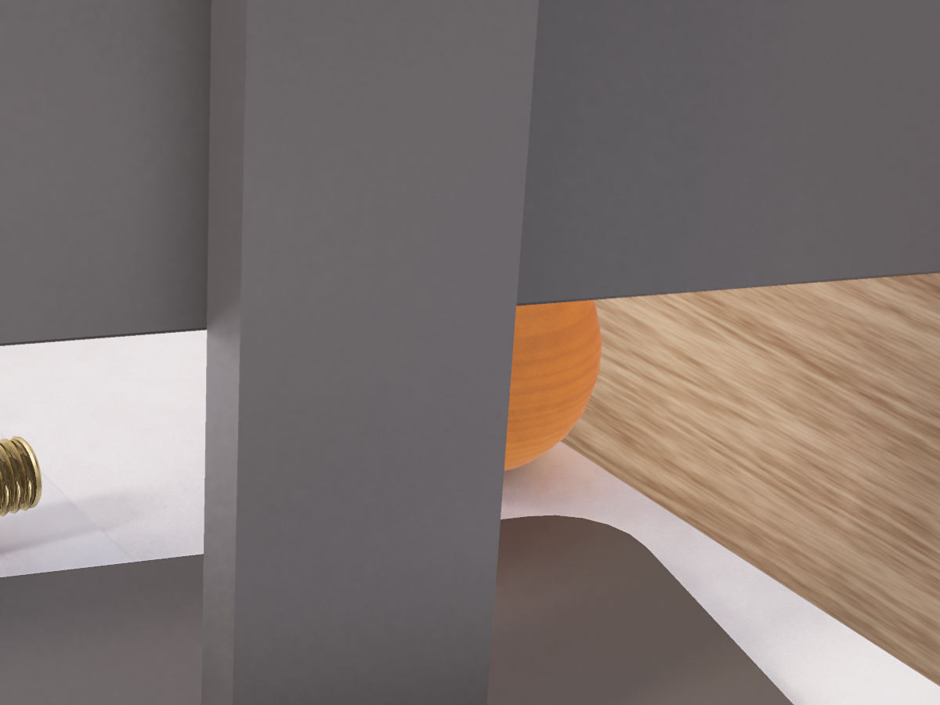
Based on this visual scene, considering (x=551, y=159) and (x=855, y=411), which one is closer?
(x=551, y=159)

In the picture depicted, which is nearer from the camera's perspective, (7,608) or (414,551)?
(414,551)

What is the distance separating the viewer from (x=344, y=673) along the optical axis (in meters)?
0.424

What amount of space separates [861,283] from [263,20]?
0.537m

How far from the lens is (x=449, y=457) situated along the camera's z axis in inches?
16.26

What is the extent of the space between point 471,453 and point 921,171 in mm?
124

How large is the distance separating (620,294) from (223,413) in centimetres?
9.2

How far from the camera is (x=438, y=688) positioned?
0.433m

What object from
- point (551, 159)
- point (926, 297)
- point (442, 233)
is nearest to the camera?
point (442, 233)

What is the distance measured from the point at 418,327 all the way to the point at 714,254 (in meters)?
0.081

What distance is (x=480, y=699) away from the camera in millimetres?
438

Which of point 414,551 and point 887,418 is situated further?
point 887,418

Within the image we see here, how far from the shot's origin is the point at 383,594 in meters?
0.420

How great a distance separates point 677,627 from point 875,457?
0.382m

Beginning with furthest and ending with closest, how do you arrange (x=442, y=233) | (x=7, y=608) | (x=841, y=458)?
(x=841, y=458) → (x=7, y=608) → (x=442, y=233)

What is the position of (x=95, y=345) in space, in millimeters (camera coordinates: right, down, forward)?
(-122, -2, 683)

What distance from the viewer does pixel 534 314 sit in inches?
22.56

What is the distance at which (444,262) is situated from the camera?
0.396 meters

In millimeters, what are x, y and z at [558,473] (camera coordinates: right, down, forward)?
(26, 36, 614)

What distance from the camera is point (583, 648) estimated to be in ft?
1.641

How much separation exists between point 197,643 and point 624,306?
538mm

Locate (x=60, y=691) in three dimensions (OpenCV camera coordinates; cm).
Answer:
(-9.2, 7.6, 46.8)

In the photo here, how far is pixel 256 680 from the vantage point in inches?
16.41
